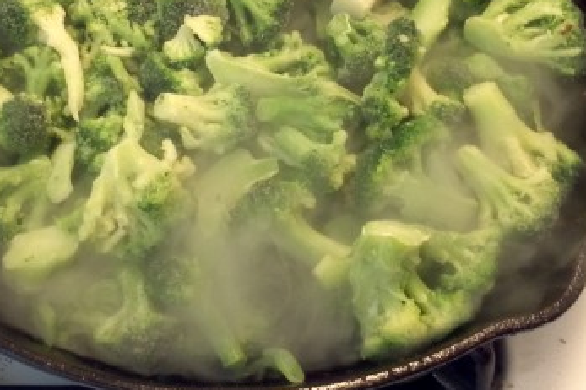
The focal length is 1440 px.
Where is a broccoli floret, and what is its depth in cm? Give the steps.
Position in the image: (135, 193)
Edges: (120, 255), (139, 95)
Size in pixels = sqrt((139 - 120)**2 + (255 - 95)**2) = 161 px
Actual size ~ 5.3 cm
Distance = focal length * actual size / size in pixels = 1440 * 5.3 / 161 = 47.4 cm
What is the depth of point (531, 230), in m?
0.477
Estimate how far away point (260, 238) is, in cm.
48.0
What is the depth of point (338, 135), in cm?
48.4
